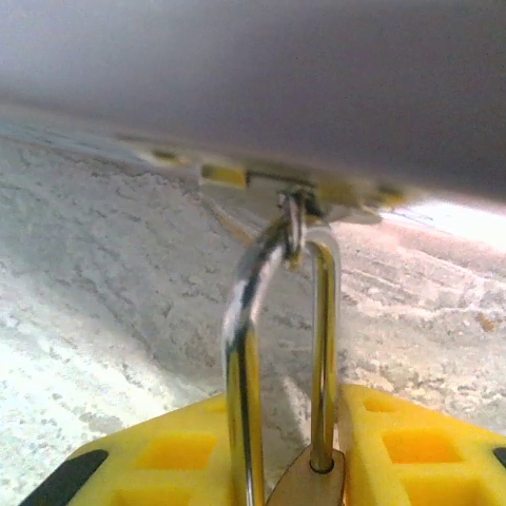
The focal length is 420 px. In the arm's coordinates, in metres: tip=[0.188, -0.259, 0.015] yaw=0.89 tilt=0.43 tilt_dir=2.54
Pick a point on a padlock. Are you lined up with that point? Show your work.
Padlock: at (324, 348)
Spot straight below the gripper: (297, 405)
Offset right in the picture ≈ 0.006 m
Offset up in the picture ≈ 0.014 m
Picture right, in the arm's axes = (cos(yaw), sin(yaw)) = (cos(0.89), sin(0.89)) = (0.629, 0.777)
Picture up, in the arm's axes = (-sin(yaw), cos(yaw)) = (-0.777, 0.629)
Move = offset right · picture right + offset up · picture up = 0.006 · (0.629, 0.777) + 0.014 · (-0.777, 0.629) = (-0.007, 0.013) m
Goal = tip + move = (0.188, -0.259) + (-0.007, 0.013) = (0.181, -0.246) m
Distance to move = √((-0.007)² + 0.013²) = 0.015 m
Lined up (within 0.02 m)? 0.015 < 0.02, so yes
